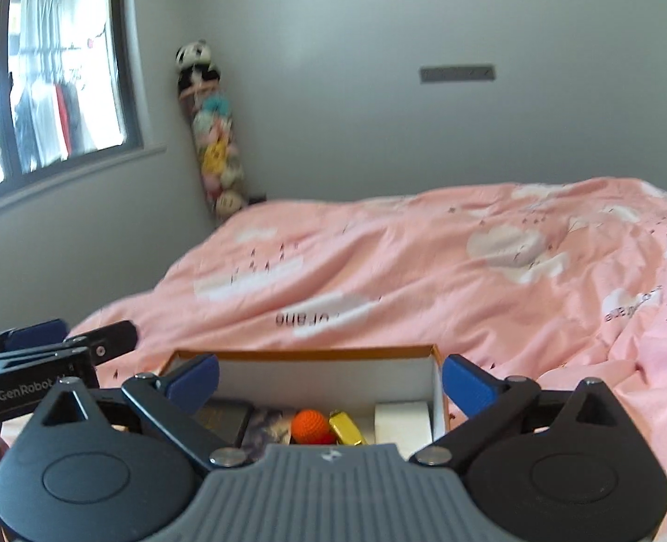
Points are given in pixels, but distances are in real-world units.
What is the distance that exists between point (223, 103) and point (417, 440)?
2.115 meters

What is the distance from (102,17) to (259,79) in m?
1.143

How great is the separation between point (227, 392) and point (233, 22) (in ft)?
7.424

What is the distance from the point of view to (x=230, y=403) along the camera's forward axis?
0.396 metres

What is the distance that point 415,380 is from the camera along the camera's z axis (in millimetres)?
350

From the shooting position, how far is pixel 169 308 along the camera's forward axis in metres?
0.583

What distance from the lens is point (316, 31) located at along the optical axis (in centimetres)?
169.3

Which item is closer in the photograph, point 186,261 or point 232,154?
point 186,261

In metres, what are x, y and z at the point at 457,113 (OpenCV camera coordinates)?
(0.678, -0.865, 1.695)

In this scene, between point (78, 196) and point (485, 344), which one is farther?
point (78, 196)

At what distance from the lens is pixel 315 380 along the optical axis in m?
0.366

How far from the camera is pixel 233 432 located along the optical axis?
35.4 cm

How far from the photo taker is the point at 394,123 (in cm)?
182.4

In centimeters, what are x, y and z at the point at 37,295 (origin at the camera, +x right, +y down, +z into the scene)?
(-119.6, 9.7, 103.1)

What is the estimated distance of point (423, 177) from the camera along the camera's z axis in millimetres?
1905

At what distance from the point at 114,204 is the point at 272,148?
3.363 ft

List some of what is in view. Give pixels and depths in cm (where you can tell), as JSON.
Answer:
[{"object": "white block", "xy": [403, 418], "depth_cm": 34.5}, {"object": "orange crocheted ball", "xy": [309, 425], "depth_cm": 33.9}, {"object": "grey wall", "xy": [361, 99], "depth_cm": 181.1}, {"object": "panda", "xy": [195, 57], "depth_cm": 171.7}, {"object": "dark flat case", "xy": [224, 418], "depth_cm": 37.4}, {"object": "dark-framed window", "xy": [54, 75]}]

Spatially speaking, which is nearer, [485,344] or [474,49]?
[485,344]
